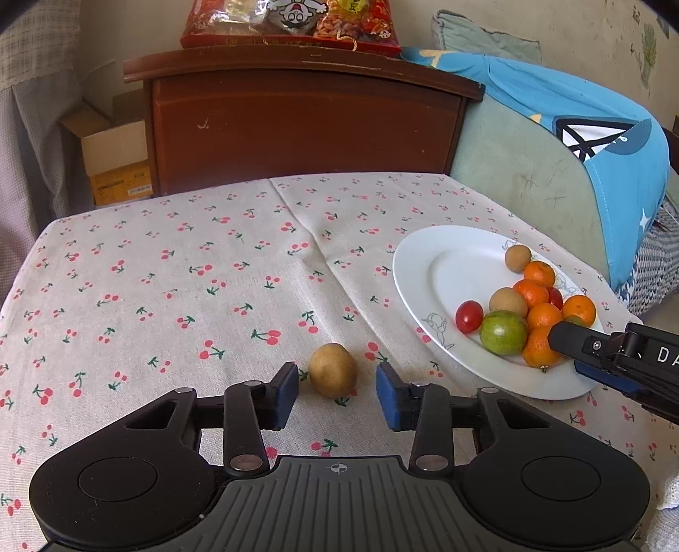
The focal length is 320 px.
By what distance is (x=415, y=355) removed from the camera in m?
0.187

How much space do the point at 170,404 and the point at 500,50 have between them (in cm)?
92.6

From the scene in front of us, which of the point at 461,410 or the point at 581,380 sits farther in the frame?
the point at 581,380

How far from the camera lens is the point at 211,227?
0.882 ft

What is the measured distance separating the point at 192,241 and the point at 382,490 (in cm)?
25.4

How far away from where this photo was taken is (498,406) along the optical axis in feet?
0.277

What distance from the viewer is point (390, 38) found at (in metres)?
0.435

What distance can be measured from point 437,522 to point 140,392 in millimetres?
162

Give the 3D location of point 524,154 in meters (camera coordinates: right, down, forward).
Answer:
(0.248, -0.188, 0.347)

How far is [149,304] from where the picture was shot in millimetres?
190

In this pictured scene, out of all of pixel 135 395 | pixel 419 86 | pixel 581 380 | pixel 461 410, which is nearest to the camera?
pixel 461 410

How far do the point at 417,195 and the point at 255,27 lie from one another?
39.9cm

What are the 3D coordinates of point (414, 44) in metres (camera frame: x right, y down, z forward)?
(0.192, -0.646, 0.619)

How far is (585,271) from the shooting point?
0.935 ft

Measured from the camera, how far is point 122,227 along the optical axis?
10.01 inches

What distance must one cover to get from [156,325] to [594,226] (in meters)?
0.433

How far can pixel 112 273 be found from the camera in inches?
8.17

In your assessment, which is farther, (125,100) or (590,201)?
(125,100)

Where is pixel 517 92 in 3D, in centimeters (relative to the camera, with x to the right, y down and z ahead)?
(24.3, -27.7, 32.0)

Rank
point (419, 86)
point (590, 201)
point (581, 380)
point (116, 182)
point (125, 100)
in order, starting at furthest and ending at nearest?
point (125, 100)
point (116, 182)
point (419, 86)
point (590, 201)
point (581, 380)

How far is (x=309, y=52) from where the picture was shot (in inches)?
10.97

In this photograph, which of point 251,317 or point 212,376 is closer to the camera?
point 212,376

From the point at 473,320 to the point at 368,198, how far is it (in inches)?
8.10
